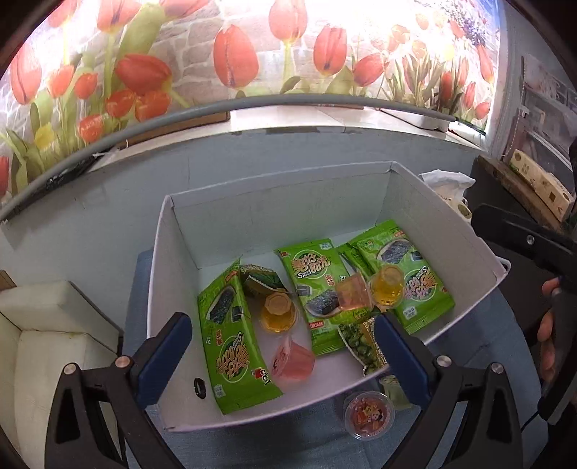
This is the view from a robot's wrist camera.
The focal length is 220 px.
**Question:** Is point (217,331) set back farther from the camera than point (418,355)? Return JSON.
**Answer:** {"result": true}

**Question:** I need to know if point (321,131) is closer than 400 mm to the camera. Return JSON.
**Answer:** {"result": true}

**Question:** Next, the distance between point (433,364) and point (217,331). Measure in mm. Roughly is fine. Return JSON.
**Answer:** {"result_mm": 188}

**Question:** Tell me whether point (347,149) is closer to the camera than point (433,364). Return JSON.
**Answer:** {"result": false}

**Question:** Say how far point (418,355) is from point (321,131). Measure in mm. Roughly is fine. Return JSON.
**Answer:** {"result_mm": 364}

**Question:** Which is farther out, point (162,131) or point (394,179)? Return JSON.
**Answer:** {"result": "point (162,131)"}

